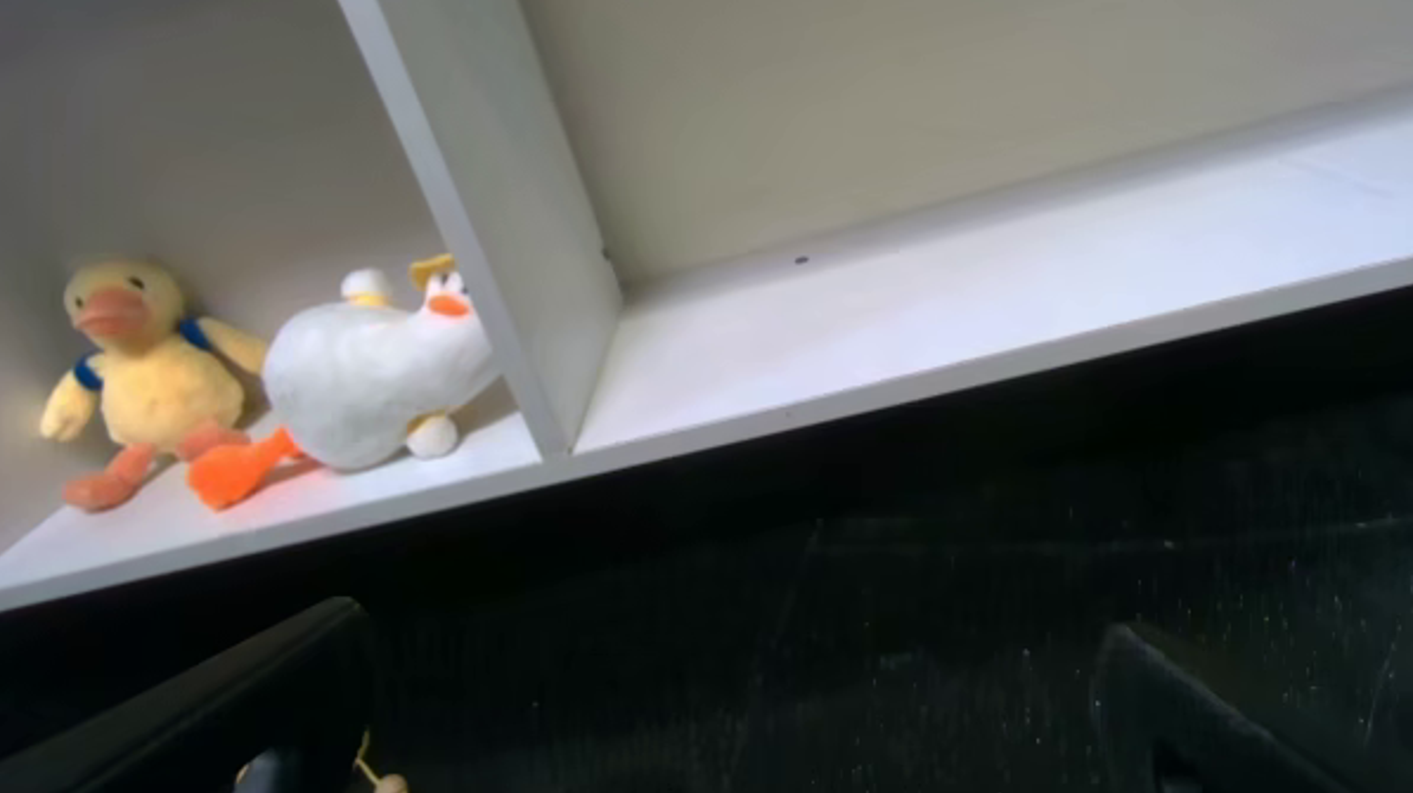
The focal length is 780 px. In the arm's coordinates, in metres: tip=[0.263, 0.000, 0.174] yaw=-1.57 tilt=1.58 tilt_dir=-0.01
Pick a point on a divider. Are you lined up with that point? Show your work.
Divider: pixel (429, 1)
Going straight down, the gripper lands: below the image
Error right in the image ≈ -0.100 m
Error up in the image ≈ 0.249 m
Image right, in the arm's axes = (cos(yaw), sin(yaw)) = (cos(-1.57), sin(-1.57)) = (0.001, -1.000)
Image up, in the arm's axes = (-sin(yaw), cos(yaw)) = (1.000, 0.001)
Move = error right × image right + error up × image up = -0.100 × (0.001, -1.000) + 0.249 × (1.000, 0.001) = (0.249, 0.100) m
Goal = tip + move = (0.263, 0.000) + (0.249, 0.100) = (0.512, 0.100) m
Distance to move = √(0.249² + 0.100²) = 0.268 m
Lined up (within 0.02 m)? 0.268 ≥ 0.02, so no
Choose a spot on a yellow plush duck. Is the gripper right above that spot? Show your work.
Yellow plush duck: pixel (157, 377)
Going straight down, the gripper lands: below the image
Error right in the image ≈ -0.339 m
Error up in the image ≈ 0.287 m
Image right, in the arm's axes = (cos(yaw), sin(yaw)) = (cos(-1.57), sin(-1.57)) = (0.001, -1.000)
Image up, in the arm's axes = (-sin(yaw), cos(yaw)) = (1.000, 0.001)
Move = error right × image right + error up × image up = -0.339 × (0.001, -1.000) + 0.287 × (1.000, 0.001) = (0.287, 0.339) m
Goal = tip + move = (0.263, 0.000) + (0.287, 0.339) = (0.550, 0.339) m
Distance to move = √(0.287² + 0.339²) = 0.444 m
Lined up (within 0.02 m)? 0.444 ≥ 0.02, so no
